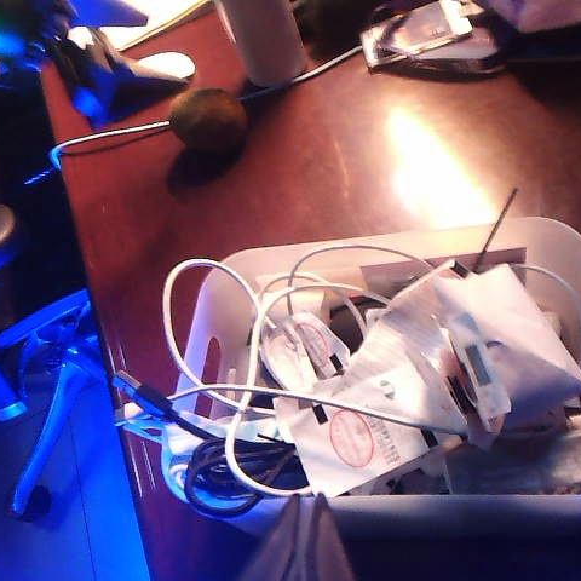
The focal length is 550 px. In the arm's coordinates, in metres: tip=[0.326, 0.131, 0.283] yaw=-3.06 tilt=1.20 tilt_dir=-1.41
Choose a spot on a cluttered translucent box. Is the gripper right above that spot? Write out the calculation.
Cluttered translucent box: at (570, 253)
Going straight down, the gripper lands: below the image
Error right in the image ≈ 0.092 m
Error up in the image ≈ 0.171 m
Image right, in the arm's axes = (cos(yaw), sin(yaw)) = (cos(-3.06), sin(-3.06)) = (-0.997, -0.082)
Image up, in the arm's axes = (-sin(yaw), cos(yaw)) = (0.082, -0.997)
Move = error right * image right + error up * image up = 0.092 * (-0.997, -0.082) + 0.171 * (0.082, -0.997) = (-0.078, -0.178) m
Target = tip + move = (0.326, 0.131) + (-0.078, -0.178) = (0.248, -0.047) m
Length of the move = sqrt((-0.078)^2 + (-0.178)^2) = 0.194 m
Lined up (within 0.02 m)? 0.194 >= 0.02, so no
